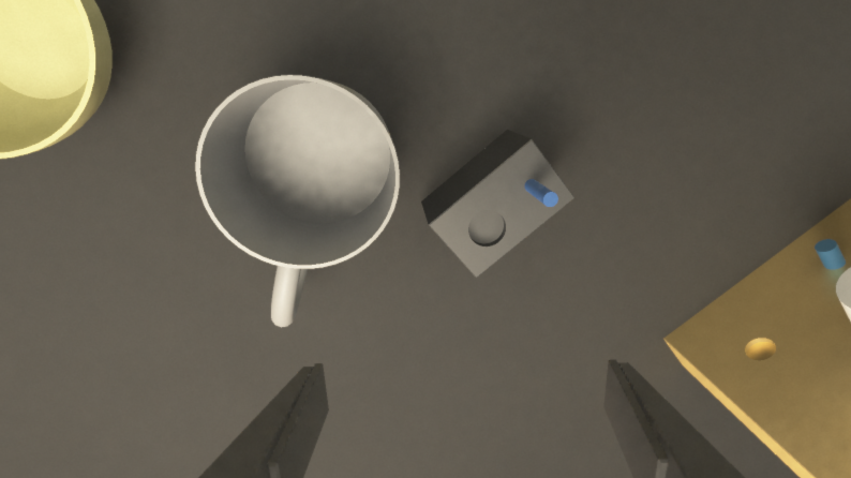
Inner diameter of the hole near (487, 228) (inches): 0.7
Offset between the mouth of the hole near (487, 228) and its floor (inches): 0.2
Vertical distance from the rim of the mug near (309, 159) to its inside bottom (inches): 2.2
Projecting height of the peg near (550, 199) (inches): 1.0
